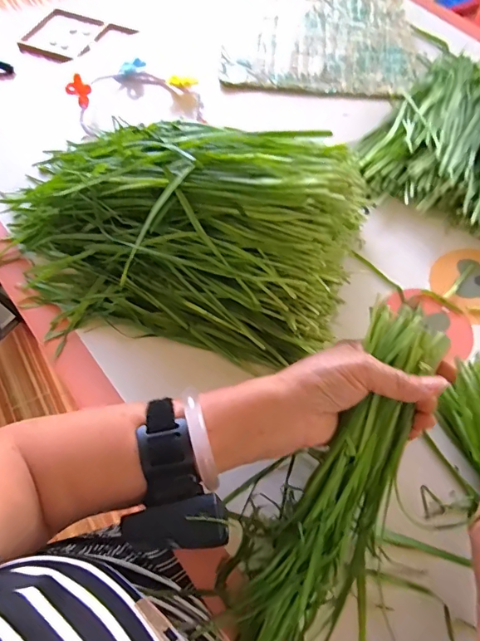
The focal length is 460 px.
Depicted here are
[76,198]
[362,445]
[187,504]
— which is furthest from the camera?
[76,198]

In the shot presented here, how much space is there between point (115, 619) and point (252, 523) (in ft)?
0.525

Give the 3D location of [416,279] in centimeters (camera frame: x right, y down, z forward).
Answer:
(18.3, -4.2, 49.7)

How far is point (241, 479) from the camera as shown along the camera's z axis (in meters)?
0.376

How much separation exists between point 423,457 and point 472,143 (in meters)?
0.358

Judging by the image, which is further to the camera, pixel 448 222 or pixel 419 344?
pixel 448 222

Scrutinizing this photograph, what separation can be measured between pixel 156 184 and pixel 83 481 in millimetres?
256

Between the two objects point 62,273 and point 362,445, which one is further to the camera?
point 62,273

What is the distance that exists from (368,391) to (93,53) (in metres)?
2.103

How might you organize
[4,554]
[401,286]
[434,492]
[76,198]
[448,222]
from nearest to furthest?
1. [4,554]
2. [434,492]
3. [76,198]
4. [401,286]
5. [448,222]

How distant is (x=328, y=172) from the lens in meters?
0.382

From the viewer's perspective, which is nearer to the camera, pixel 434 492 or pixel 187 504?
pixel 187 504

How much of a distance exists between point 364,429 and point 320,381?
0.056 metres

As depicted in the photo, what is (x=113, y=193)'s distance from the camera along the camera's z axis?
0.427 metres

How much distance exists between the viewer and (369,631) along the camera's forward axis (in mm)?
324

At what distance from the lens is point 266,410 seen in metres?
0.318

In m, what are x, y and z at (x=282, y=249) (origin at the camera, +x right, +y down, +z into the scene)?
(0.035, -0.058, 0.393)

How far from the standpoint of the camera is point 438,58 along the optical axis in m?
0.714

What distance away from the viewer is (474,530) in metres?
0.299

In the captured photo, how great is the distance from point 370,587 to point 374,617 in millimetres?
20

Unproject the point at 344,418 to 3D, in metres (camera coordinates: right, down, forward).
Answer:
(0.077, 0.073, 0.342)

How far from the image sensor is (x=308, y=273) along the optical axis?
0.396 m

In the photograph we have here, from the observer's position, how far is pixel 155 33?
2.162 metres
